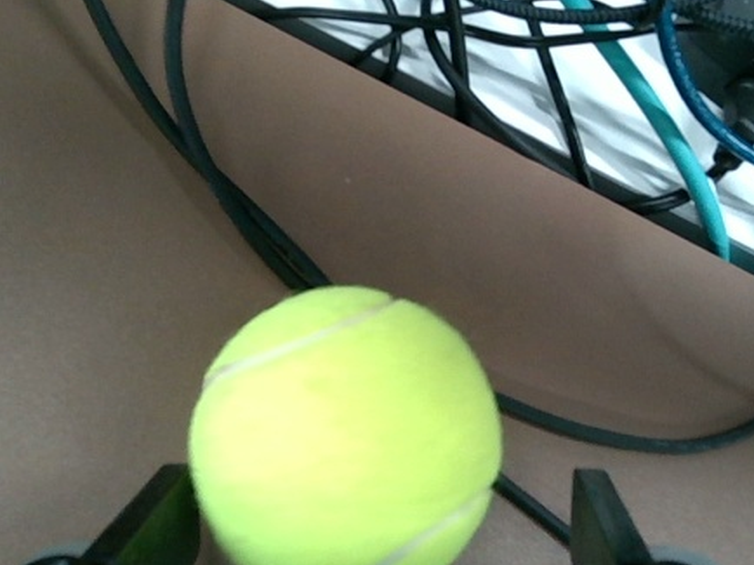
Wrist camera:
- To aim at the tennis ball, where should the TCP go, across and up or down? (in metres) Leave out the unit. Positive means right and down.
= -0.007, -0.027
